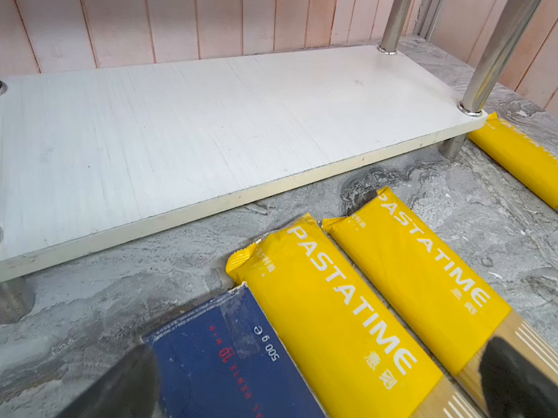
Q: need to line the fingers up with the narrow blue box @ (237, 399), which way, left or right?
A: left
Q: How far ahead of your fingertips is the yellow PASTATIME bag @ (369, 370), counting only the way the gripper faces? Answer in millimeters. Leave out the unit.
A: 71
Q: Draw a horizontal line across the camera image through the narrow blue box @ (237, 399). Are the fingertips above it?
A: yes
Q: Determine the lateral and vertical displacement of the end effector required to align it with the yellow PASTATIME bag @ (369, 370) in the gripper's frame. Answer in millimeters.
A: right by 33, down by 112
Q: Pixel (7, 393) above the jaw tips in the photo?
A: no
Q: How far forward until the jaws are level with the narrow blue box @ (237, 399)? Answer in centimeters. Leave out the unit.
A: 4.5
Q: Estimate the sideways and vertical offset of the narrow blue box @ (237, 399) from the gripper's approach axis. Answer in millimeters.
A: left by 42, down by 94
